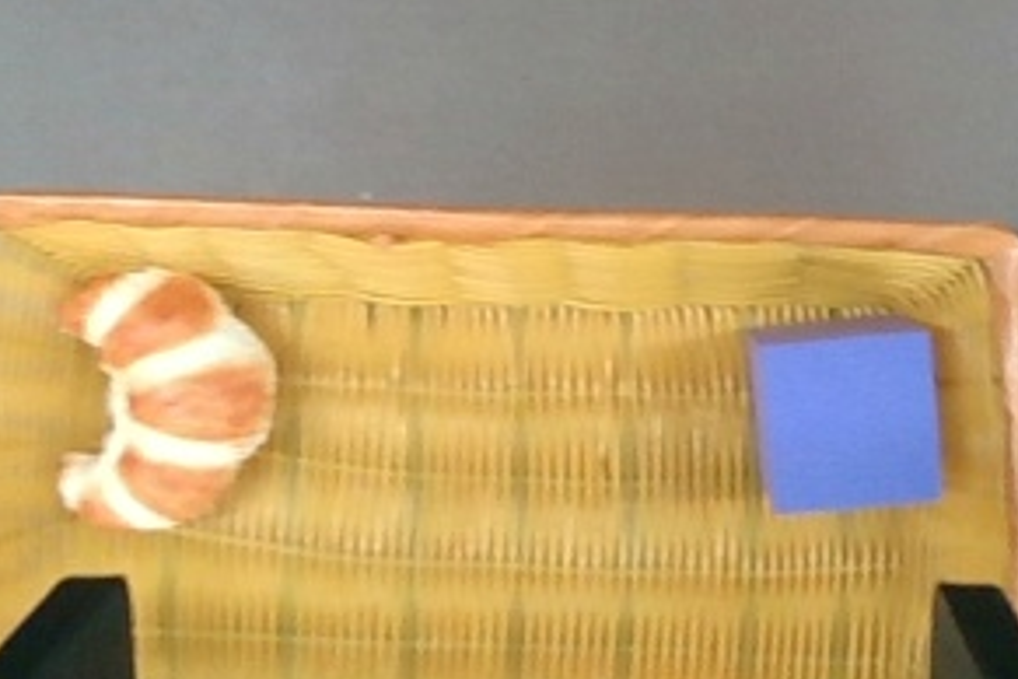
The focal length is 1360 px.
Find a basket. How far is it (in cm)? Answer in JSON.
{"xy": [502, 530], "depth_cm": 54.1}
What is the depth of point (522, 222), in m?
0.486
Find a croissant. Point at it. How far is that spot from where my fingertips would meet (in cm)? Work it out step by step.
Where the fingertips would meet: at (531, 664), depth ≈ 16.4 cm
Croissant: at (190, 365), depth ≈ 49.9 cm
Forward = object depth - fingertip depth = 49.9 - 16.4 = 33.5 cm
Right of the fingertips ≈ -14.7 cm
Down from the fingertips ≈ 1.7 cm
Total distance = √(forward² + right² + down²) = √(33.5² + (-14.7)² + 1.7²) = 36.6 cm
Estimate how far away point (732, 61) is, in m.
0.553
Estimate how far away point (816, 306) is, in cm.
53.6
